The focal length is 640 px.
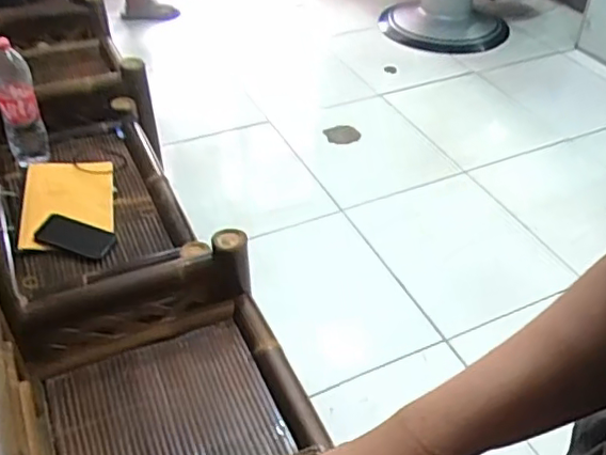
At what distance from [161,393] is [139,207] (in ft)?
1.513

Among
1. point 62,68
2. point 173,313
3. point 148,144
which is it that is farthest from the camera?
point 62,68

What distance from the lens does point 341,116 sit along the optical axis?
2.265 m

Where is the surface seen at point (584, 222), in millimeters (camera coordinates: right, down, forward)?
(882, -15, 1950)

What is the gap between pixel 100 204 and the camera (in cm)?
141.9

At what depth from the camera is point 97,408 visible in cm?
112.8

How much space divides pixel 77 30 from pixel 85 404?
3.671 feet

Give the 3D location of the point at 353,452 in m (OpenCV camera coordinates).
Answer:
(0.028, 0.124, 0.350)

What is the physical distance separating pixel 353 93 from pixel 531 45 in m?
0.803

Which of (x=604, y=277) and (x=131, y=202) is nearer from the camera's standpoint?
(x=604, y=277)

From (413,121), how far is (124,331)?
1.362 m

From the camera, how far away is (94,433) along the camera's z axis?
3.600 ft

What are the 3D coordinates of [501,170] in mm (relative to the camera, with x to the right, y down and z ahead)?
(667, -191, 2100)

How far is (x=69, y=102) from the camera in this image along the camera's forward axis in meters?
1.559

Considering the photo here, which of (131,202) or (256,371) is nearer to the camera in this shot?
(256,371)

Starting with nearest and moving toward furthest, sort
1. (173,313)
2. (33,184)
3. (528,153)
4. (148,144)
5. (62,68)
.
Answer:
(173,313) → (33,184) → (148,144) → (62,68) → (528,153)

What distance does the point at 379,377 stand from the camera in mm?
1554

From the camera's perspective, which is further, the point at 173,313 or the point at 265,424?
the point at 173,313

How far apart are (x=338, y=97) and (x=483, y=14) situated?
32.76 inches

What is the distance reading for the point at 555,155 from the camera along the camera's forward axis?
216.9cm

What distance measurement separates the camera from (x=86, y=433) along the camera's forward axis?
3.592ft

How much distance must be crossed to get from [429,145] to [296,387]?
1.217m

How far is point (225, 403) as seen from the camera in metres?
1.155
